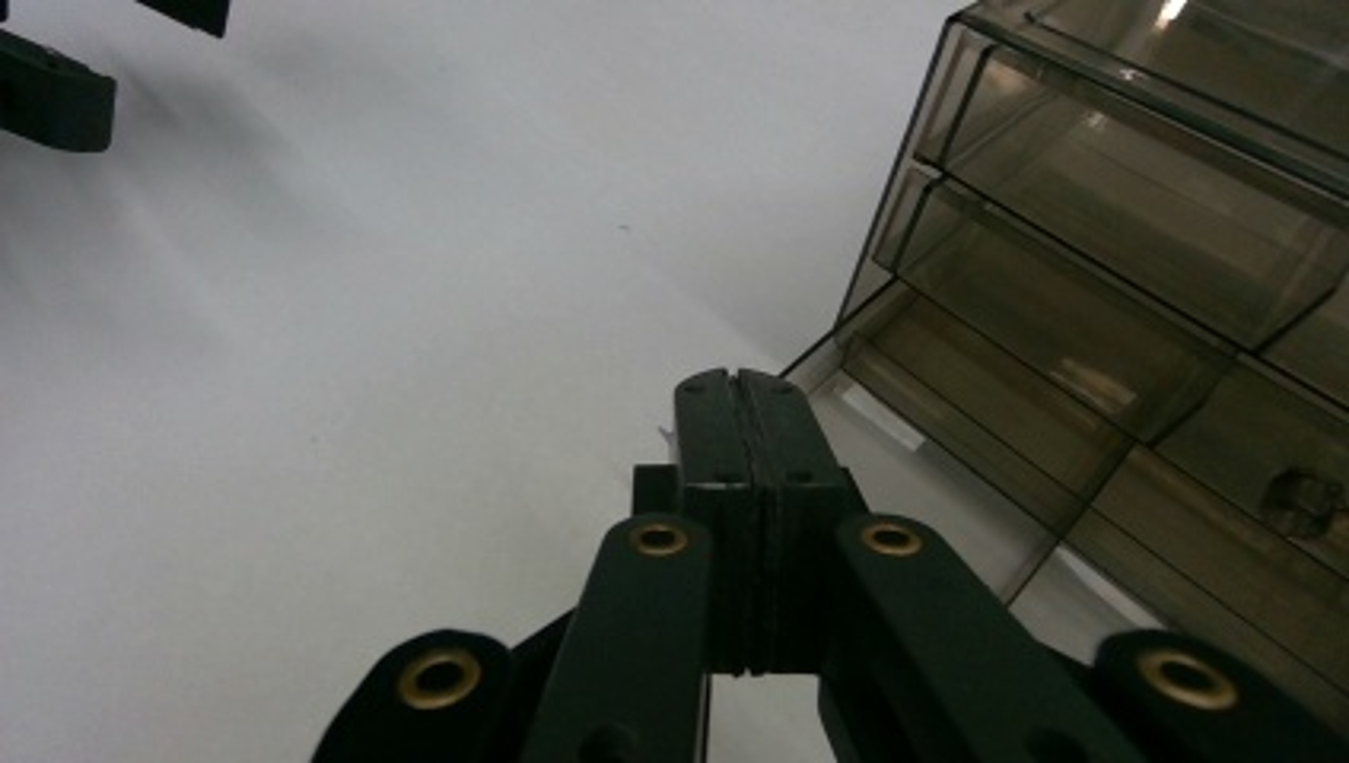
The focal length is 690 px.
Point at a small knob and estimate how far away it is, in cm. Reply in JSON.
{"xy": [1296, 503], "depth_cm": 13.1}
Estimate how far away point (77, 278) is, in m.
0.22
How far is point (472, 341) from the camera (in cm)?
21.6
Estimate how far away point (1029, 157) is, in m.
0.14
